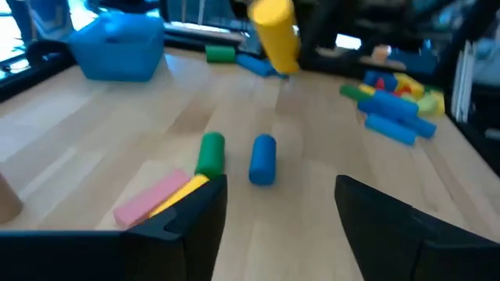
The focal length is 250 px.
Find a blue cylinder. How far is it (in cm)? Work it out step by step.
Location: (262, 164)
Endpoints: (251, 159), (276, 160)
Size in pixels = √((276 − 251)² + (160 − 159)²) = 25 px
True size ≈ 2.8 cm
Depth = focal length × true size ÷ size in pixels = 250 × 2.8 ÷ 25 = 28.0 cm
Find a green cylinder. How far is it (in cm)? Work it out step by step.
Location: (211, 157)
Endpoints: (199, 152), (223, 157)
Size in pixels = √((223 − 199)² + (157 − 152)²) = 25 px
True size ≈ 2.7 cm
Depth = focal length × true size ÷ size in pixels = 250 × 2.7 ÷ 25 = 27.0 cm
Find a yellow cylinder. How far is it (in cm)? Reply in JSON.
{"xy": [269, 12], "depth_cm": 17.9}
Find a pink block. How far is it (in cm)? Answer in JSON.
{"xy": [130, 214], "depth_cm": 22.8}
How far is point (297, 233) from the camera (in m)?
0.25
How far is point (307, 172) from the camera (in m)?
0.32
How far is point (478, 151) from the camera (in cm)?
40.1
